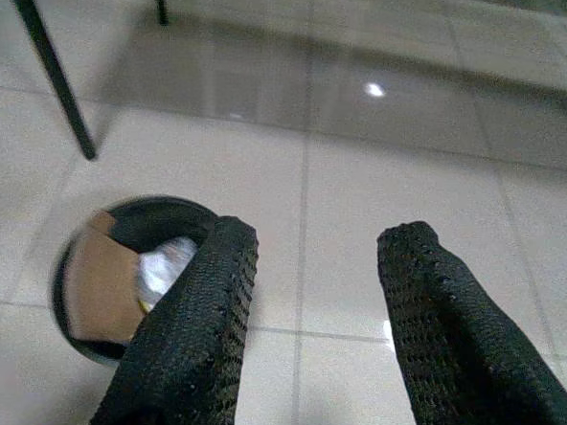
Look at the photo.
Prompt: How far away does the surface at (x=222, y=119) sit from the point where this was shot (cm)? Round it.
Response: roughly 100 centimeters

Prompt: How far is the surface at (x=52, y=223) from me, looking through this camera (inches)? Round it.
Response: roughly 31 inches

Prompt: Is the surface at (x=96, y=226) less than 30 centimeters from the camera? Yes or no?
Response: no

